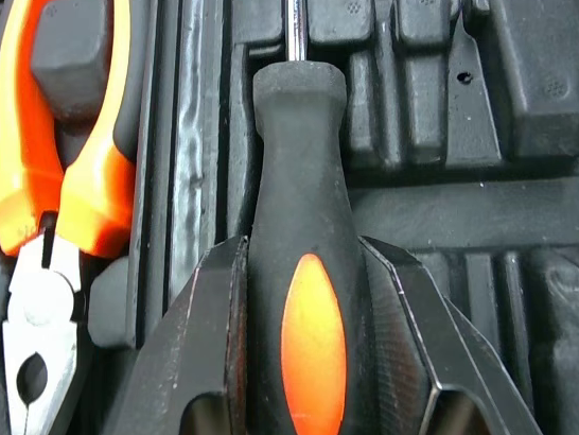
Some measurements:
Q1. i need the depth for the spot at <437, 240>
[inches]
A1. 4.1 inches.

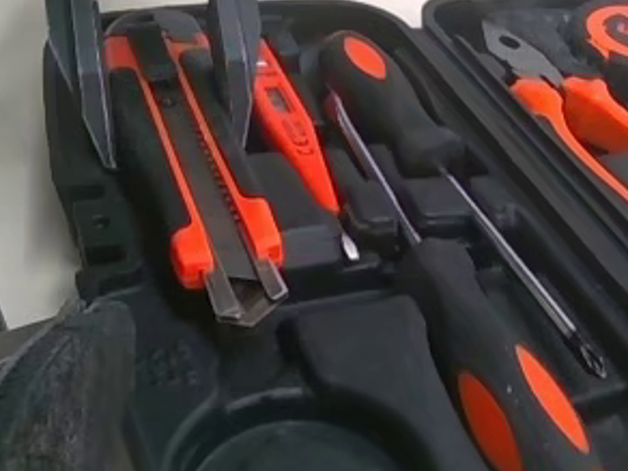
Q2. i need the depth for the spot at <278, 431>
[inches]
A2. 8.0 inches.

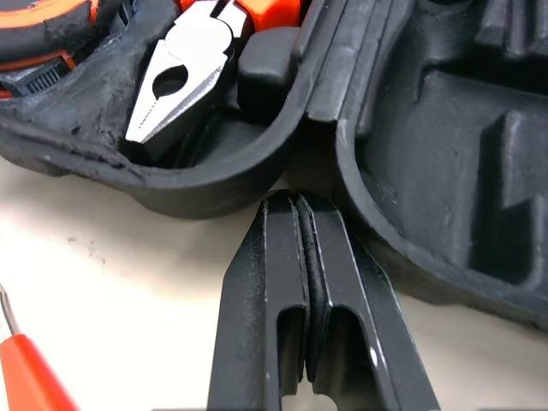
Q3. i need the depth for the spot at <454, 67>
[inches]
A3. 4.0 inches.

